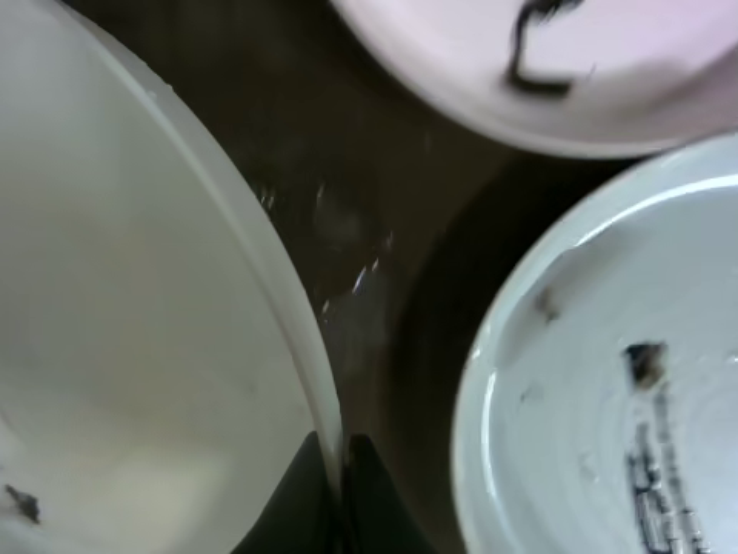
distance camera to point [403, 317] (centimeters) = 16.9
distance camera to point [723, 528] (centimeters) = 18.1
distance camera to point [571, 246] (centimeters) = 16.1
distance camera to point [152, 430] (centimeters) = 12.7
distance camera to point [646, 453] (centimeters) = 17.6
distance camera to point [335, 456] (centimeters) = 8.2
